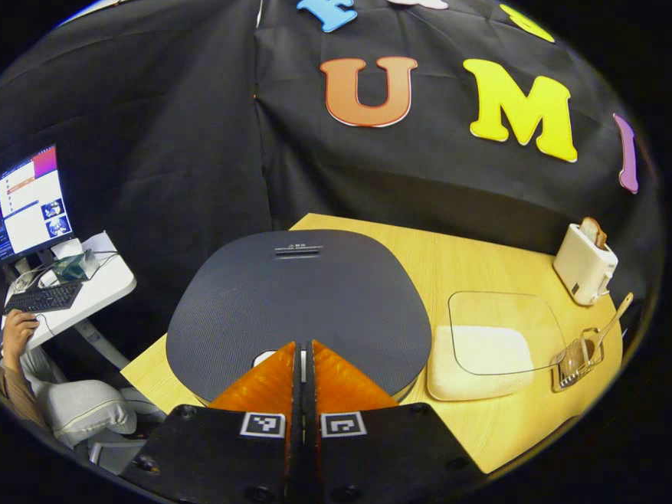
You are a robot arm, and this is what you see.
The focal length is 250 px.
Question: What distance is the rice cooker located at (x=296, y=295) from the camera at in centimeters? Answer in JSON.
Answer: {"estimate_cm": 18.0}

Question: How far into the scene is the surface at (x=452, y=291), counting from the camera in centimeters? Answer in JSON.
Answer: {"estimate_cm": 46.6}

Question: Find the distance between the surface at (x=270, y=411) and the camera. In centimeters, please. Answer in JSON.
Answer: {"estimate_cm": 7.2}

